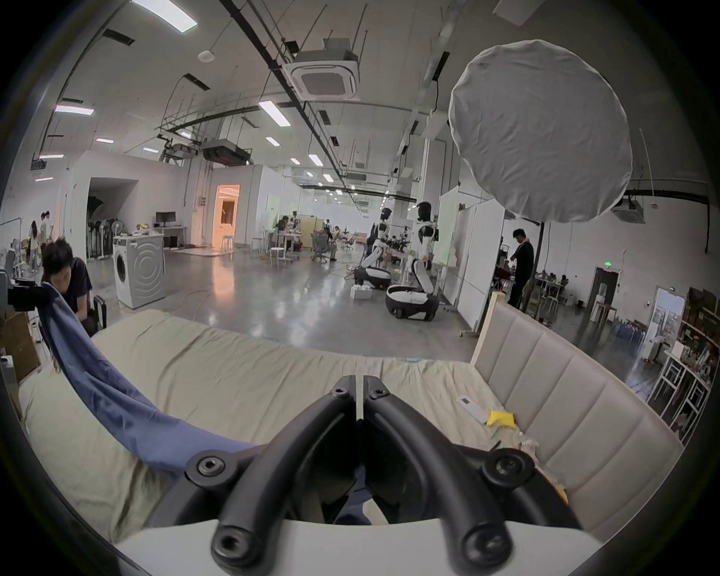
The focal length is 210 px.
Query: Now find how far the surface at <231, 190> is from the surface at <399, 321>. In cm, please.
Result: 710.8 centimetres
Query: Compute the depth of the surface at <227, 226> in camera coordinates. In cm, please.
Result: 631.4 centimetres
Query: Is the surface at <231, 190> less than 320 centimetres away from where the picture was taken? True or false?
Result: false
